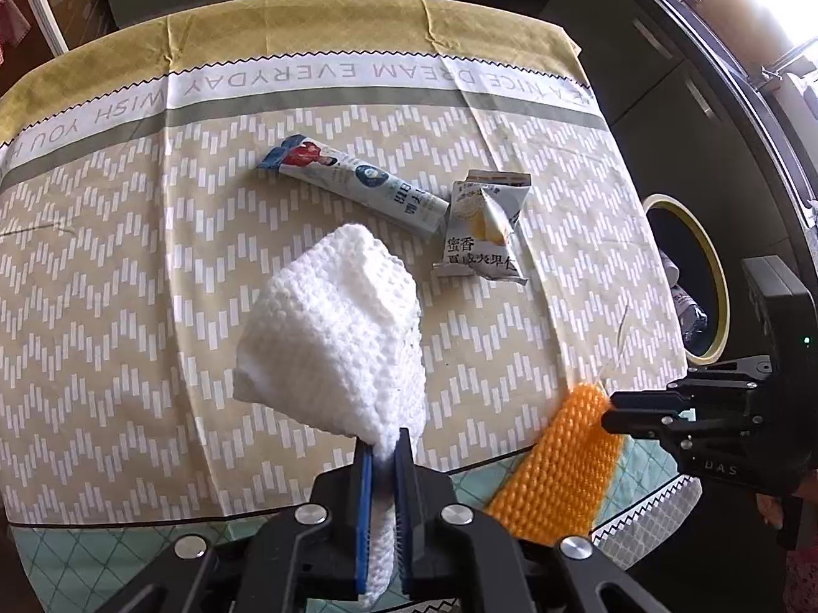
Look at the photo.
### If the image were wrongly displayed as its mirror image, which way would one look from the blue-white sachet at [353, 183] to find the snack wrapper, right or left?
[a] right [b] left
[b]

### Would a coin placed midway between the snack wrapper and the blue-white sachet at [353, 183] be on the left of the blue-white sachet at [353, 183] in the photo?
[a] yes [b] no
[b]

### Suppose you trimmed away the right half of the picture. Would most of the bin at [694, 288] remain?
[a] no [b] yes
[a]

